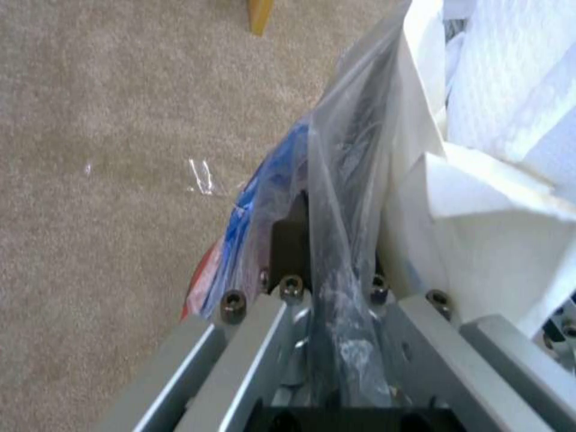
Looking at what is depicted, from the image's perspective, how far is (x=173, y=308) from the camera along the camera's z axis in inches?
16.68

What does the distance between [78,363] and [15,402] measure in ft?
0.20

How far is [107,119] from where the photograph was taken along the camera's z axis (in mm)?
466

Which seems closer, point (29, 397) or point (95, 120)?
point (29, 397)

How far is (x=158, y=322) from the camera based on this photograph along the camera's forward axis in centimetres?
41.0

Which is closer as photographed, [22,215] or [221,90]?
[22,215]

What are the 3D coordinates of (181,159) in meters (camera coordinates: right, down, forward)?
(-0.181, -0.073, 0.498)

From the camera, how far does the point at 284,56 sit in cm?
67.8

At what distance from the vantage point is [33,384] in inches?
13.37

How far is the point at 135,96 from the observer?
0.50 meters

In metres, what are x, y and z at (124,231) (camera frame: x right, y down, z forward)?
(-0.240, 0.017, 0.429)

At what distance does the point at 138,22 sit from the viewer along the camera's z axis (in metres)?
0.54

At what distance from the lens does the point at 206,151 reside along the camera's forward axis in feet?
1.71

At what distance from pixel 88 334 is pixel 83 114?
0.831 ft

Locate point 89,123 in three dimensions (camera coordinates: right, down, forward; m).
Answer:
(-0.309, -0.108, 0.452)

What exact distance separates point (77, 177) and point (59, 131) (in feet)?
0.20

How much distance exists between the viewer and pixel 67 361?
358 millimetres

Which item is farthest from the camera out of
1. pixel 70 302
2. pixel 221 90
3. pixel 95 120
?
pixel 221 90

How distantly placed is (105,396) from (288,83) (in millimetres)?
540

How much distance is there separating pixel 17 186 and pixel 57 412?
229mm

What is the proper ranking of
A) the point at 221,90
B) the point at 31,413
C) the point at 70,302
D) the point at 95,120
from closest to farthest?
1. the point at 31,413
2. the point at 70,302
3. the point at 95,120
4. the point at 221,90

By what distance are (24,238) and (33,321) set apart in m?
0.08

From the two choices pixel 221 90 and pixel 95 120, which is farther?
pixel 221 90
